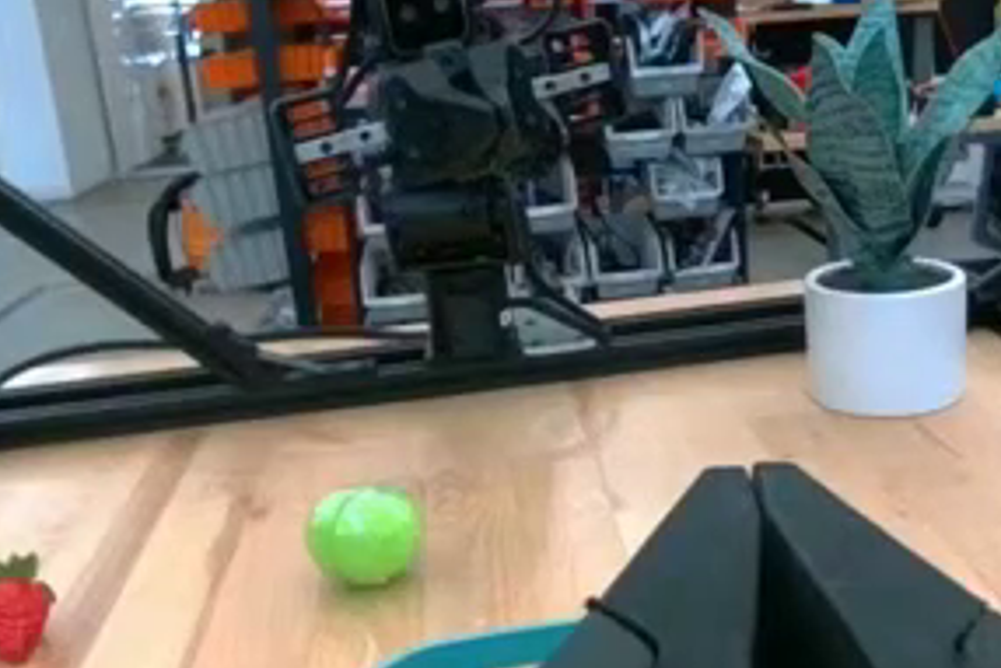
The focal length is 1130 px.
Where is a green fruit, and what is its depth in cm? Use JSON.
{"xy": [362, 536], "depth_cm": 49.9}
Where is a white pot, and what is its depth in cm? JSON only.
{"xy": [883, 334], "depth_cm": 64.9}
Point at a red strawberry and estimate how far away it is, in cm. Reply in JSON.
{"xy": [12, 603], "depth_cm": 47.8}
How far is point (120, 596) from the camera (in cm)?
52.3
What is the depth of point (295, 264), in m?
2.621
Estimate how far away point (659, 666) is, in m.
0.065
